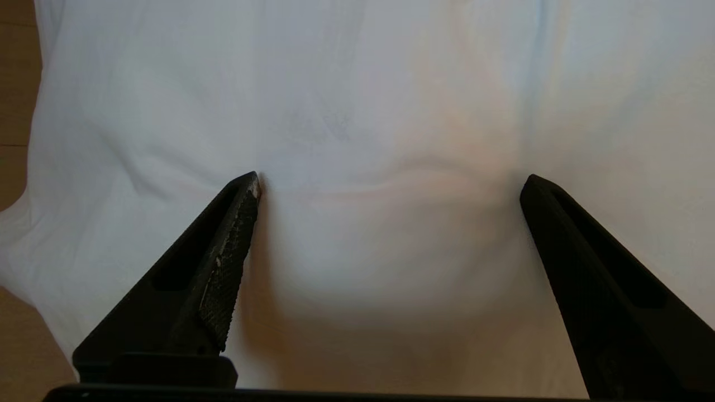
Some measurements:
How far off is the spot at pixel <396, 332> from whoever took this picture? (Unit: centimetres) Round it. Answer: Maybe 11 centimetres.
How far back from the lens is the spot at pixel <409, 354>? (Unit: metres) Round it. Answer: I'd say 0.11 metres.
